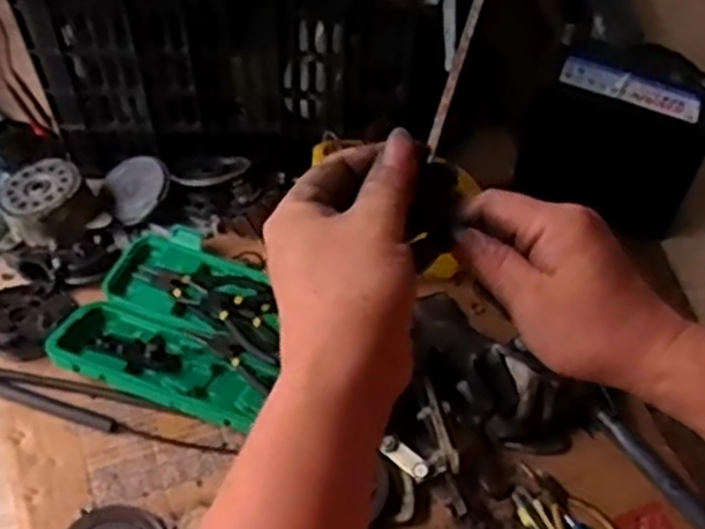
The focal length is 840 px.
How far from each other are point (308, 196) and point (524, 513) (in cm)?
61.9

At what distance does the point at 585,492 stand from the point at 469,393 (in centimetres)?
18.0

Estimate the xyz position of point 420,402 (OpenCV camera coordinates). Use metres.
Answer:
(0.077, 0.155, 0.928)

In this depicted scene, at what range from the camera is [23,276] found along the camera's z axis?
1.076 metres

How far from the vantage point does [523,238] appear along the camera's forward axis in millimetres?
390

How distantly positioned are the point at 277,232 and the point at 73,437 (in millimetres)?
651

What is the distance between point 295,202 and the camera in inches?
15.01

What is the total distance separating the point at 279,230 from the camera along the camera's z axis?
0.377 meters

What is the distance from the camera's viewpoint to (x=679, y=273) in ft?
3.747

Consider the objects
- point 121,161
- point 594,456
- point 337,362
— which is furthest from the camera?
point 121,161

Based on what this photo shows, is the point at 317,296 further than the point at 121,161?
No

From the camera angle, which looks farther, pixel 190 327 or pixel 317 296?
pixel 190 327

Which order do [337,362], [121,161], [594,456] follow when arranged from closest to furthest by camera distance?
1. [337,362]
2. [594,456]
3. [121,161]

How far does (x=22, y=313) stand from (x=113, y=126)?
0.883ft

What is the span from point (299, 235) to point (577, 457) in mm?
679

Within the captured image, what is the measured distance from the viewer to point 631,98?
1036 millimetres

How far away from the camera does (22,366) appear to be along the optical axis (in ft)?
3.233

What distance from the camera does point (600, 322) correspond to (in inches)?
14.45

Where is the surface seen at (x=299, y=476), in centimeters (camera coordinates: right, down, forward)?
(-2.0, 8.1, 31.8)

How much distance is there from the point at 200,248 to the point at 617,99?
55.2 centimetres

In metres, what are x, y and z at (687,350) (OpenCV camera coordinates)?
(0.155, 0.039, 0.368)

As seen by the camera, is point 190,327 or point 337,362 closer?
point 337,362

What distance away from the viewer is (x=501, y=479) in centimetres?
91.5
